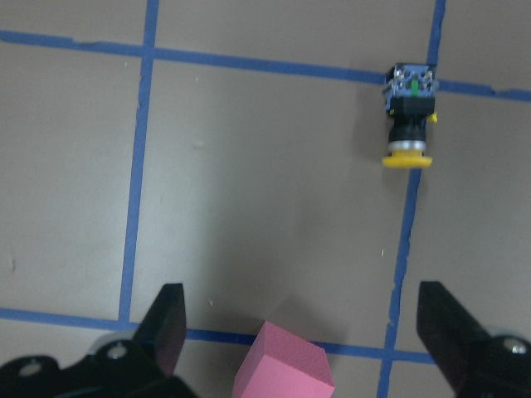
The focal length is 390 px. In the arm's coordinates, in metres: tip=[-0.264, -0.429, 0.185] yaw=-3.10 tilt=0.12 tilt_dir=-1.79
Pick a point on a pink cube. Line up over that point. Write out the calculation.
Pink cube: pixel (283, 366)
Where the gripper would land: (284, 224)
Gap right in the picture ≈ -0.004 m
Gap up in the picture ≈ -0.095 m
Picture right, in the arm's axes = (cos(yaw), sin(yaw)) = (cos(-3.10), sin(-3.10)) = (-0.999, -0.042)
Picture up, in the arm's axes = (-sin(yaw), cos(yaw)) = (0.042, -0.999)
Move = gap right × picture right + gap up × picture up = -0.004 × (-0.999, -0.042) + (-0.095) × (0.042, -0.999) = (0.000, 0.095) m
Target = tip + move = (-0.264, -0.429) + (0.000, 0.095) = (-0.264, -0.334) m
Length of the move = √(0.000² + 0.095²) = 0.095 m
Lined up to begin with (within 0.02 m)? 0.095 ≥ 0.02, so no
